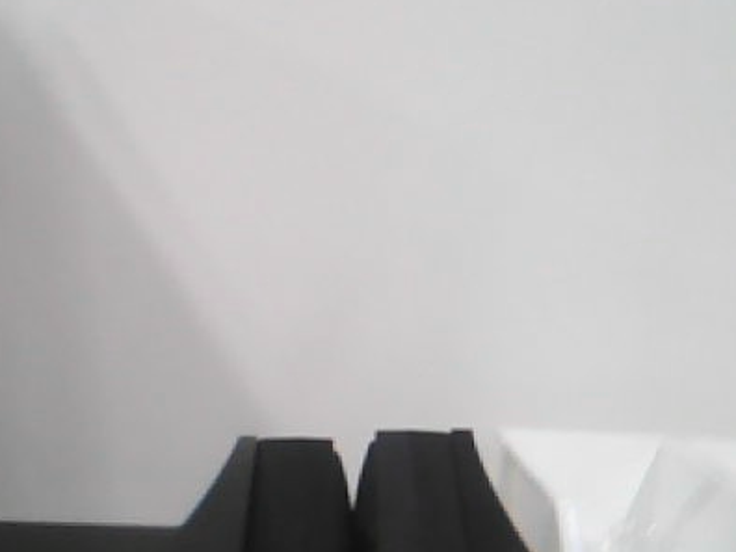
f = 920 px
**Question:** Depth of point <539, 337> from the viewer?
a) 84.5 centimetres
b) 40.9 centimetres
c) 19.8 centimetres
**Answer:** a

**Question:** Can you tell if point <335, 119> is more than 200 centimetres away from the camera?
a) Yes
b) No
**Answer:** b

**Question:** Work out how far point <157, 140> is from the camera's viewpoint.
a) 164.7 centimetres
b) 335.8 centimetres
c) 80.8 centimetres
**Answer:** c

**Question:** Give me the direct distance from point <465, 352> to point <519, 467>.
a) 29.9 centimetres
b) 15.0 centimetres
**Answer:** b

